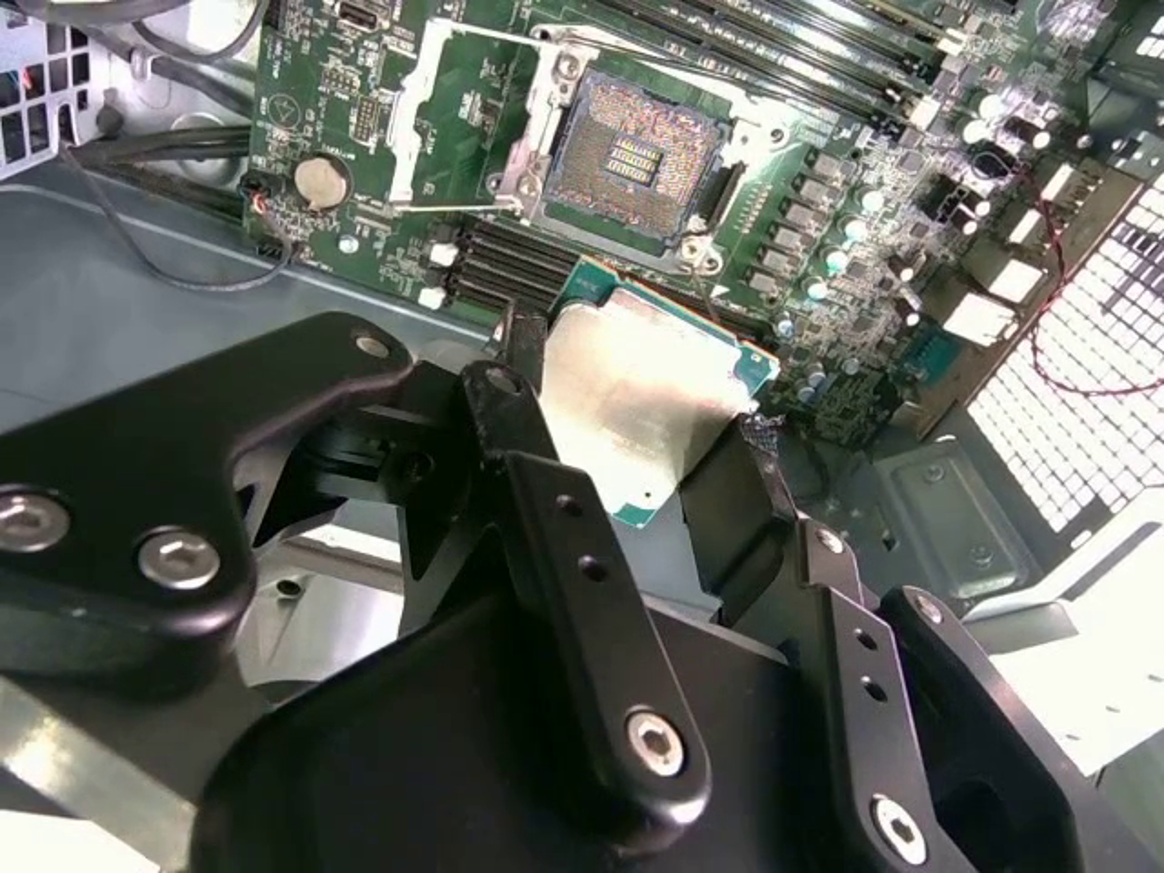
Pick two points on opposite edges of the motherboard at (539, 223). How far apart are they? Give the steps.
Physical size ~ 32.5 cm
Endpoints: (250, 223), (1066, 223)
Apparent size = 1066 - 250 = 816 px
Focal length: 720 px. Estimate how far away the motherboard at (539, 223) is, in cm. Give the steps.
Distance = focal length * physical size / apparent size = 720 * 32.5 / 816 = 28.7 cm
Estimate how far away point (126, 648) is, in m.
0.057
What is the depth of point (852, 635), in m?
0.095
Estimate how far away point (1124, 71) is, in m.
0.245
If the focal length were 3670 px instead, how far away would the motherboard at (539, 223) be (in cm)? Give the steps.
Distance = focal length * physical size / apparent size = 3670 * 32.5 / 816 = 146.2 cm
